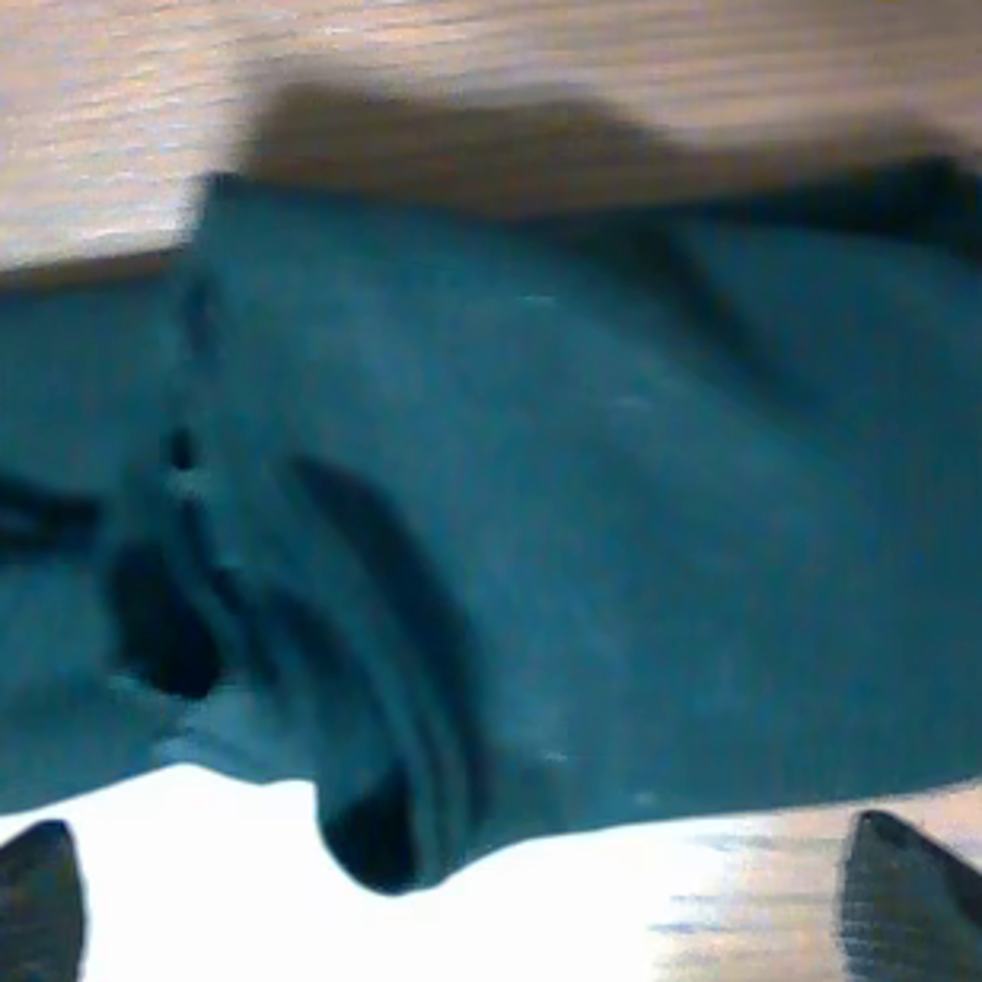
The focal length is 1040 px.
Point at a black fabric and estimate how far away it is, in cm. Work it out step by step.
Position in the image: (505, 524)
Endpoints: (212, 183), (262, 781)
Apparent size = √((262 - 212)² + (781 - 183)²) = 600 px
Real size ≈ 10.9 cm
Distance = focal length · real size / apparent size = 1040 · 10.9 / 600 = 18.9 cm
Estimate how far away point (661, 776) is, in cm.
20.9
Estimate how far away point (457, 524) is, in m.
0.194
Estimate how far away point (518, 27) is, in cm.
20.0
